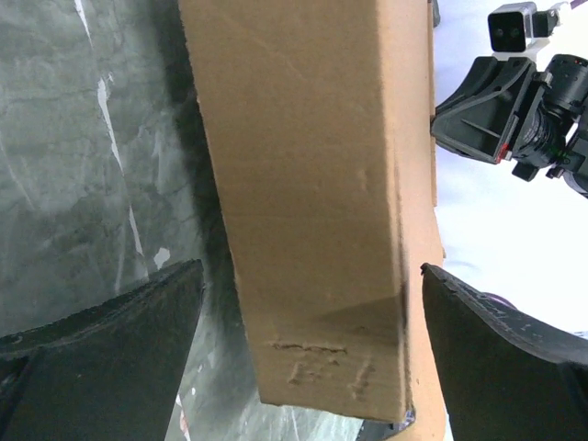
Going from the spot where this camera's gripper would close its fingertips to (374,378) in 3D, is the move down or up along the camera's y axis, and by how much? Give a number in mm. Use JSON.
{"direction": "down", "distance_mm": 34}

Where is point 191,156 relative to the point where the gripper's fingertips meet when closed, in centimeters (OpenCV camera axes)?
(-4.8, -4.4, 1.6)

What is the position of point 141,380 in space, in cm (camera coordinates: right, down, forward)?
(-3.9, 4.1, 10.4)

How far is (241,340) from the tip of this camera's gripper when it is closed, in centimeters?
7.2

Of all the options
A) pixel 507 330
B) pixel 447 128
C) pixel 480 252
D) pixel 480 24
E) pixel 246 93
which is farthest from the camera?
pixel 480 252

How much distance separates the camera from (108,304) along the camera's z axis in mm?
103

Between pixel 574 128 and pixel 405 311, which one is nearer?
pixel 405 311

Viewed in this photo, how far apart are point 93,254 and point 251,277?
0.049 m

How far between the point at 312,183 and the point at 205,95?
40 millimetres

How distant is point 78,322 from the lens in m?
0.092

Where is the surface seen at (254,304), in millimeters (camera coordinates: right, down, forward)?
(-13, 28, 133)

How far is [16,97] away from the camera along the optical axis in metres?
0.108

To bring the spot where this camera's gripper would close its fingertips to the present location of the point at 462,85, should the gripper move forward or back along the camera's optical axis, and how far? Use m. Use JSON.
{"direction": "forward", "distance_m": 0.234}

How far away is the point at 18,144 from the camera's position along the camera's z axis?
0.109 meters

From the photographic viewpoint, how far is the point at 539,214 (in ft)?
2.158

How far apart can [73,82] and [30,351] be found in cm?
8.3

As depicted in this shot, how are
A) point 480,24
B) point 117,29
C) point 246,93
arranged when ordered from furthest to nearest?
point 480,24
point 117,29
point 246,93

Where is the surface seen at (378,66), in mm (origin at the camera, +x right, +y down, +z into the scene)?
(22, -39, 100)

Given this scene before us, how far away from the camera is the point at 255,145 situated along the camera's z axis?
4.59 inches

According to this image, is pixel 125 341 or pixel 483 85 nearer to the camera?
pixel 125 341

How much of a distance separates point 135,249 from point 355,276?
77mm

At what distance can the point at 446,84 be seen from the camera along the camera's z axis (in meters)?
0.659

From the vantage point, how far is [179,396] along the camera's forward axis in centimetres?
16.2

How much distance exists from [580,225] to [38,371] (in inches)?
30.56

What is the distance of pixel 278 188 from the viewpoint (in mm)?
118

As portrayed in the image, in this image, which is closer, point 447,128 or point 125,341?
point 125,341
